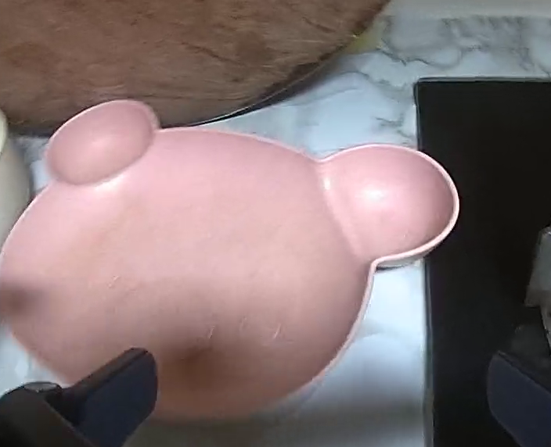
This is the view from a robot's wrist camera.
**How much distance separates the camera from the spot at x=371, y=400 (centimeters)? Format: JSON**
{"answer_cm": 24.5}

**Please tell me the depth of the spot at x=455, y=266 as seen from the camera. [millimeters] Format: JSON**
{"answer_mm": 275}

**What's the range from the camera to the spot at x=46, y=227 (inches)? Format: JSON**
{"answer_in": 12.4}

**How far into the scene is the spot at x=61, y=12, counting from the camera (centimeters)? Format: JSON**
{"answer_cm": 30.7}

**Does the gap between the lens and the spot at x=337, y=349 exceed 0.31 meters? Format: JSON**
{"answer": false}

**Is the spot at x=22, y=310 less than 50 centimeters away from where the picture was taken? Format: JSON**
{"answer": true}

